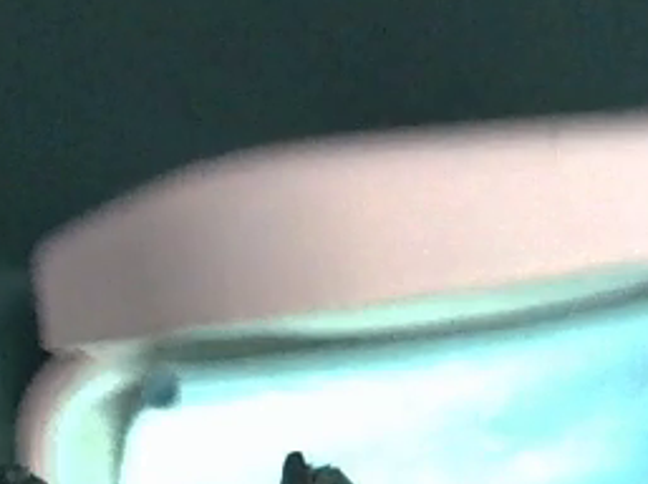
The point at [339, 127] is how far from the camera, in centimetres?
18.2
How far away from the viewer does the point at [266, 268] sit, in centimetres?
8.6
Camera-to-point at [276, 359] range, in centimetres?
16.0
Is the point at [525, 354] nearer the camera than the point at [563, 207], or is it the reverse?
point at [563, 207]
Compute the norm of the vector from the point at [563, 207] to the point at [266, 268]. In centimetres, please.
3.0
